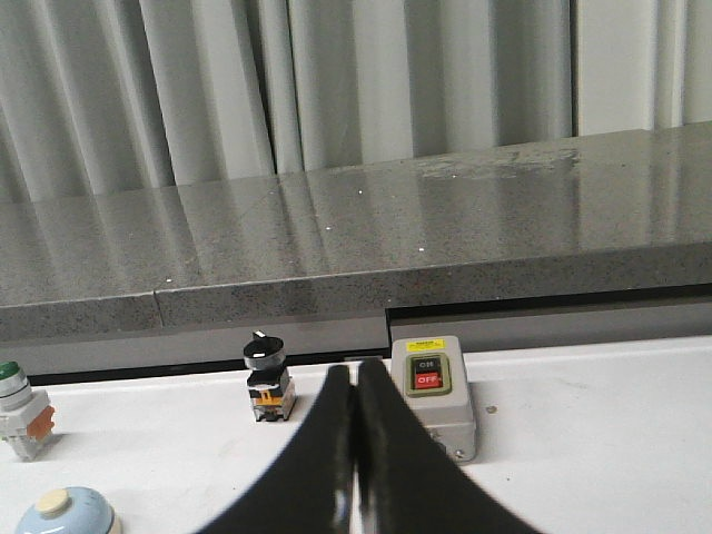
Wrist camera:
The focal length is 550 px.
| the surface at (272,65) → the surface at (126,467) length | 816mm |
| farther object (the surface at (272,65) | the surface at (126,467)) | the surface at (272,65) |
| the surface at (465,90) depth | 1076mm |
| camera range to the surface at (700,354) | 475mm |
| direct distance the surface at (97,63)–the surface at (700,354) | 1135mm |
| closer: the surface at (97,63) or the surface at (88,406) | the surface at (88,406) |
